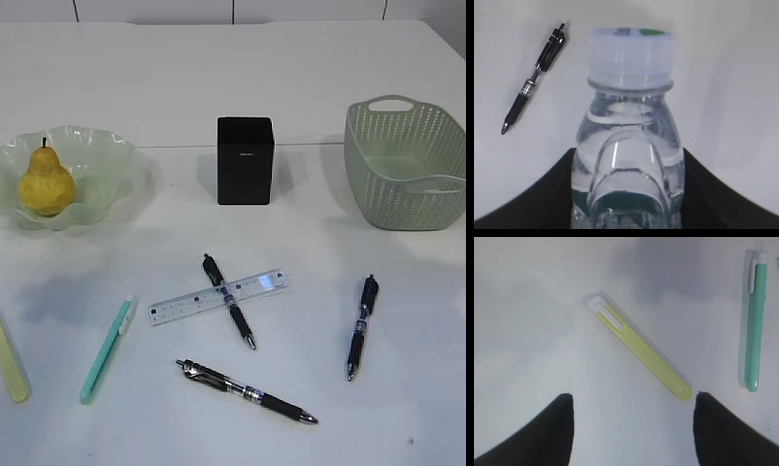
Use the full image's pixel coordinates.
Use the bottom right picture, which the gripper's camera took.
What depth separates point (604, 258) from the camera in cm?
24.1

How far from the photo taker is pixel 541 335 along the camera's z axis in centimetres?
24.7

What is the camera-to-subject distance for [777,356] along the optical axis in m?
0.263

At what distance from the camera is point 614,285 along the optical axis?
0.245 m

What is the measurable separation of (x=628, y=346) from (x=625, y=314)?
0.030m

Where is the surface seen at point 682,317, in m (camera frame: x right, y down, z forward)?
(0.052, -0.031, 0.252)

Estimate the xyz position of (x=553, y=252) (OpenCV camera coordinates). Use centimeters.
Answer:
(-6.4, -8.7, 23.8)

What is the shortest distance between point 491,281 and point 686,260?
0.173m

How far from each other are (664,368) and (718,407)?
150 mm

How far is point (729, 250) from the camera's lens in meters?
0.247

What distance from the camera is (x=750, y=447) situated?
3.07 inches

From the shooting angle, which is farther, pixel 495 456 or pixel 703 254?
pixel 703 254

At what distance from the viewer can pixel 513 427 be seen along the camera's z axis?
0.257 metres

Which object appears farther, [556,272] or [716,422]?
[556,272]

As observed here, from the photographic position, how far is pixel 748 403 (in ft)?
0.878

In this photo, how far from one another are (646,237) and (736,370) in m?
0.149

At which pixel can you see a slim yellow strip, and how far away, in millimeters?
(639, 350), 247 millimeters

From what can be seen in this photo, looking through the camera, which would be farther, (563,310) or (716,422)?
(563,310)
